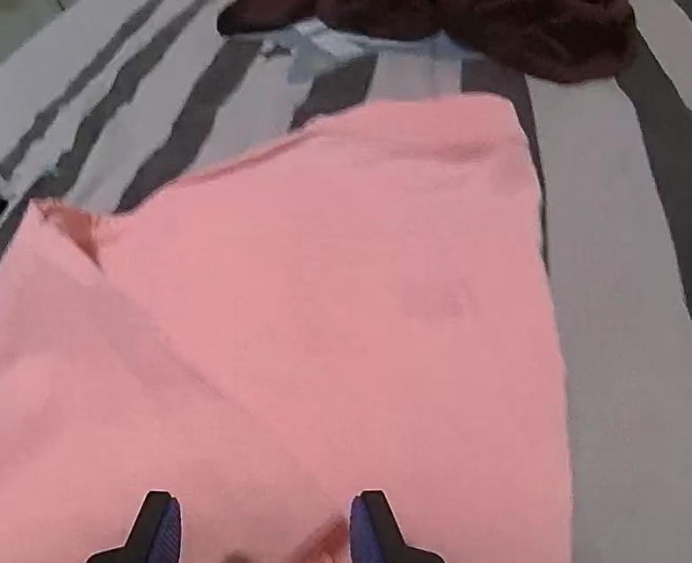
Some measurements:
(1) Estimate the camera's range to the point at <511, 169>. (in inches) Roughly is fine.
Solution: About 9 in.
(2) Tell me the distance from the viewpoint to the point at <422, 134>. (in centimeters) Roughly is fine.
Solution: Depth: 26 cm.
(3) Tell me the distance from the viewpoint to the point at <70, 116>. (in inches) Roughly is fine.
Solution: Roughly 17 in.
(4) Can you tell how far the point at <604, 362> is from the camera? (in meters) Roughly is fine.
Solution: 0.17 m.
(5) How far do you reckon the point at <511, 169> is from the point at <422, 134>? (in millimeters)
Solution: Close to 46 mm.
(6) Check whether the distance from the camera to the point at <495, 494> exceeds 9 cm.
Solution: yes
